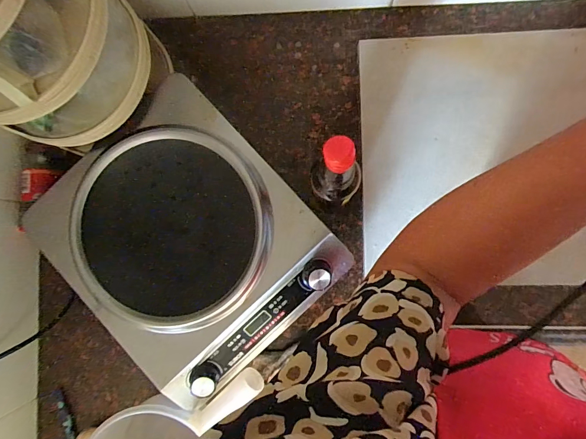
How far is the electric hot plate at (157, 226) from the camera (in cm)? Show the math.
Edge pixels: (95, 150), (275, 341)
True size ≈ 38.6 cm
Size in the image = √((275 - 95)² + (341 - 150)²) = 262 px
Focal length ≈ 360 px
Depth = focal length × true size / size in the image = 360 × 38.6 / 262 = 53.0 cm
